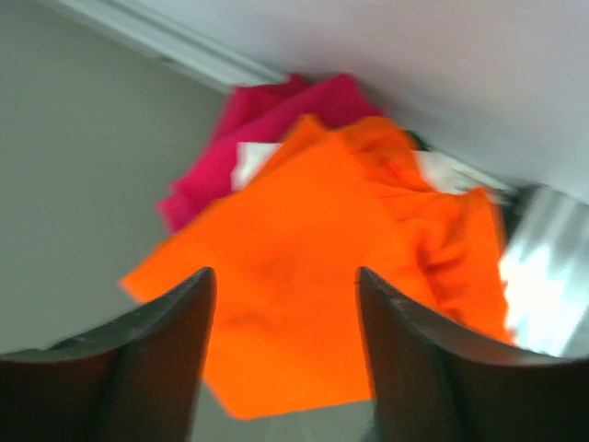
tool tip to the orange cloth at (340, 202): 12.4 centimetres
